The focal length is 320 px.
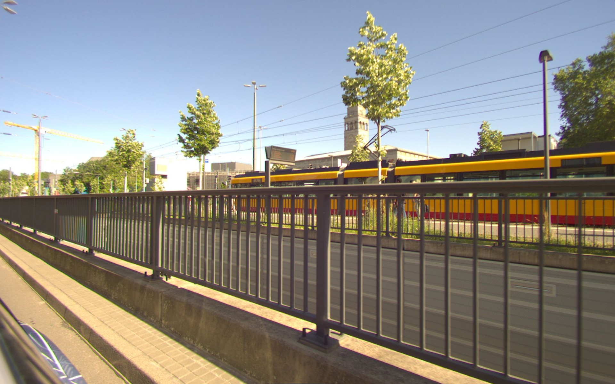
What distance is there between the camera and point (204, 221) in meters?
14.5

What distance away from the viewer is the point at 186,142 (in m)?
15.8

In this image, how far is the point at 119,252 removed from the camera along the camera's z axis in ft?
64.7

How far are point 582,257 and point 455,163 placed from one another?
11172mm

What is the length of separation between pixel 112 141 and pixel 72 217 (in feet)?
62.0

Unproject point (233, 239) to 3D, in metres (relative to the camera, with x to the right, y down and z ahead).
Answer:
(-2.56, 1.77, 11.85)

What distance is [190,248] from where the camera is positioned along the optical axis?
13855 mm

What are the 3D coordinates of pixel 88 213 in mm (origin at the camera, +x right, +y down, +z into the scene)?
(-3647, 373, 5447)

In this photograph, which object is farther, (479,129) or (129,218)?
(479,129)

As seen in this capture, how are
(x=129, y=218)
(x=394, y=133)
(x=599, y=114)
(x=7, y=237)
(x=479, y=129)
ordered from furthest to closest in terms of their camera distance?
(x=599, y=114) → (x=479, y=129) → (x=394, y=133) → (x=7, y=237) → (x=129, y=218)

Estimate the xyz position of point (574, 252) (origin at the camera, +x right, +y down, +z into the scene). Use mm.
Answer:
(5428, 1192, 6383)

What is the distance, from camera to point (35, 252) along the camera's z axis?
288 inches

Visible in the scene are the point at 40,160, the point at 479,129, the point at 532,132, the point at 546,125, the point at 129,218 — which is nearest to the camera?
the point at 129,218

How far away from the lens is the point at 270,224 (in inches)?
424

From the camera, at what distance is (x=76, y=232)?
19.0 ft

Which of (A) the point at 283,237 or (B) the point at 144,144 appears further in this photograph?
(B) the point at 144,144

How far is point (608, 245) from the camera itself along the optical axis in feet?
19.7

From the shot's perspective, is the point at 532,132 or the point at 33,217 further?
the point at 532,132

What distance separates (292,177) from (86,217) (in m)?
17.8

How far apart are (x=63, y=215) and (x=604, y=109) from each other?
161 ft

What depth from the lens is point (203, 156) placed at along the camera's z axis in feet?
54.0

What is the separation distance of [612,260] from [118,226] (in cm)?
761

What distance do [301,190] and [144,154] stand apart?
24.2 meters
